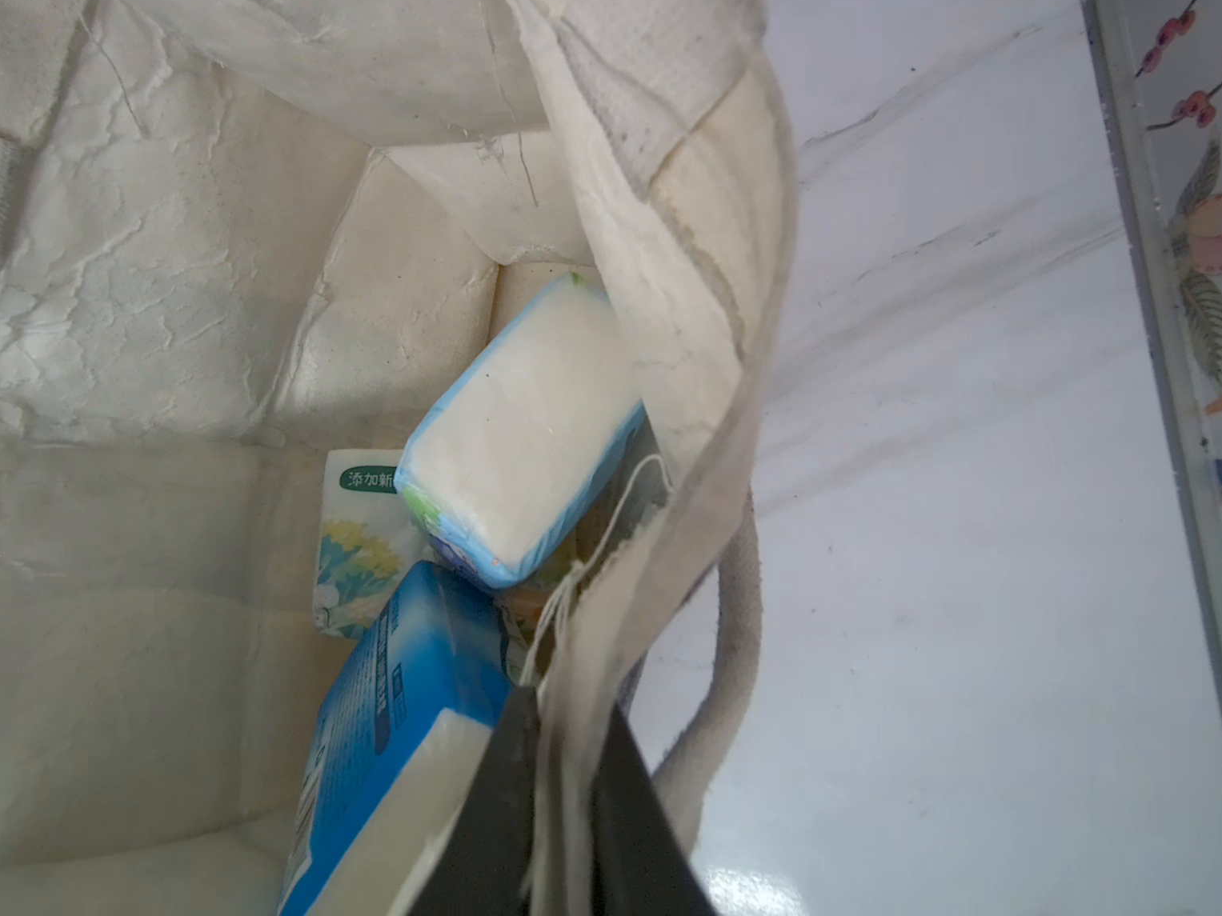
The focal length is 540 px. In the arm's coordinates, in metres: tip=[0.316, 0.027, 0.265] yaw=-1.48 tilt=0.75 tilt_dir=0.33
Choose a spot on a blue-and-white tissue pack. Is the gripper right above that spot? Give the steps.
Blue-and-white tissue pack: at (513, 450)
Spot straight below the gripper: (560, 722)
Error right in the image ≈ -0.029 m
Error up in the image ≈ 0.059 m
Image right, in the arm's axes = (cos(yaw), sin(yaw)) = (cos(-1.48), sin(-1.48)) = (0.091, -0.996)
Image up, in the arm's axes = (-sin(yaw), cos(yaw)) = (0.996, 0.091)
Move = error right · image right + error up · image up = -0.029 · (0.091, -0.996) + 0.059 · (0.996, 0.091) = (0.056, 0.034) m
Goal = tip + move = (0.316, 0.027) + (0.056, 0.034) = (0.372, 0.061) m
Distance to move = √(0.056² + 0.034²) = 0.066 m
Lined up (within 0.02 m)? 0.066 ≥ 0.02, so no
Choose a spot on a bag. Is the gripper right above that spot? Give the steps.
Bag: at (273, 158)
Spot straight below the gripper: (560, 722)
Error right in the image ≈ -0.118 m
Error up in the image ≈ 0.161 m
Image right, in the arm's axes = (cos(yaw), sin(yaw)) = (cos(-1.48), sin(-1.48)) = (0.091, -0.996)
Image up, in the arm's axes = (-sin(yaw), cos(yaw)) = (0.996, 0.091)
Move = error right · image right + error up · image up = -0.118 · (0.091, -0.996) + 0.161 · (0.996, 0.091) = (0.150, 0.132) m
Goal = tip + move = (0.316, 0.027) + (0.150, 0.132) = (0.466, 0.159) m
Distance to move = √(0.150² + 0.132²) = 0.200 m
Lined up (within 0.02 m)? 0.200 ≥ 0.02, so no
